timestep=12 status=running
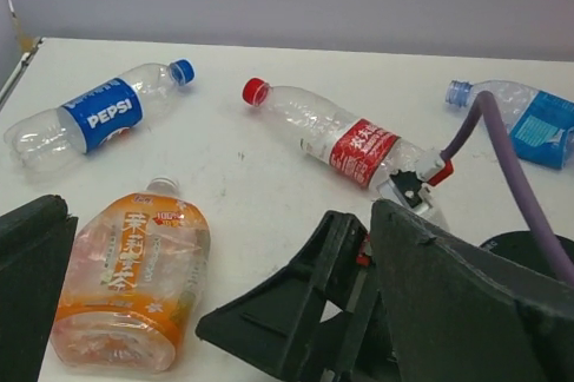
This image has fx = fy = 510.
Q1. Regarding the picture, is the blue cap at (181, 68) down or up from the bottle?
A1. Up

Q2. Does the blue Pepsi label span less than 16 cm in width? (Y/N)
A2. Y

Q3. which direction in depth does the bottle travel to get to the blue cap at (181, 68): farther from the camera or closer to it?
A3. Farther

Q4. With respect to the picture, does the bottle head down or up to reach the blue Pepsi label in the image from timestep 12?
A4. Up

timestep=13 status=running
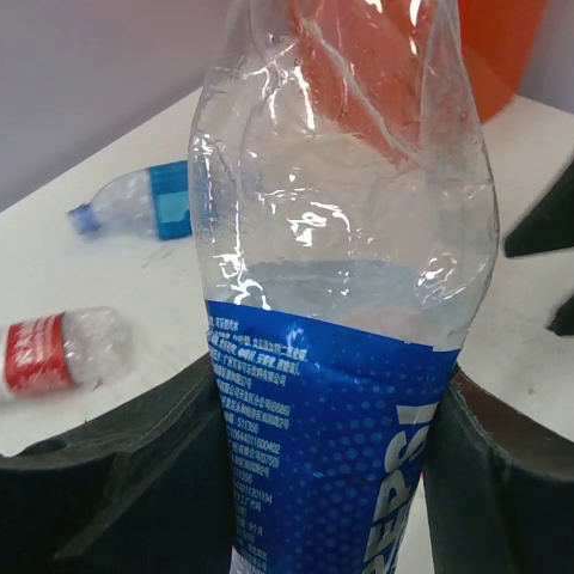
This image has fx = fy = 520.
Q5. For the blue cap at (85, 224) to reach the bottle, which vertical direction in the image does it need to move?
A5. Down

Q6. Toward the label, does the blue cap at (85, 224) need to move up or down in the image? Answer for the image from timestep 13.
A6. Down

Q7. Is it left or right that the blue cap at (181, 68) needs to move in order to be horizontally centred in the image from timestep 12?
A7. Right

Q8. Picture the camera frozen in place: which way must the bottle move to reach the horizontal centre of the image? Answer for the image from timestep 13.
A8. Right

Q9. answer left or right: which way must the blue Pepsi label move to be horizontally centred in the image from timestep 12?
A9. Right

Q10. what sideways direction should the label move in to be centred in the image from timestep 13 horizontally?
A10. Right

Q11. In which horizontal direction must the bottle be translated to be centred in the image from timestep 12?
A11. Right

